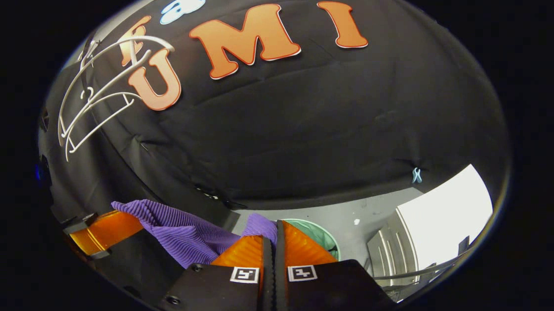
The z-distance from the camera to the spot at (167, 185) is 79.3 cm.
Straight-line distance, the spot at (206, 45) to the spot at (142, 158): 78.9 cm.
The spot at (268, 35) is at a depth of 43.7 cm.
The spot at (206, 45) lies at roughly 42.9 cm from the camera.
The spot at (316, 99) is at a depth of 62.7 cm.
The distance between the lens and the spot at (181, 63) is 46.1 cm.
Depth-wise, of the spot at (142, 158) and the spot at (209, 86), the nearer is the spot at (209, 86).
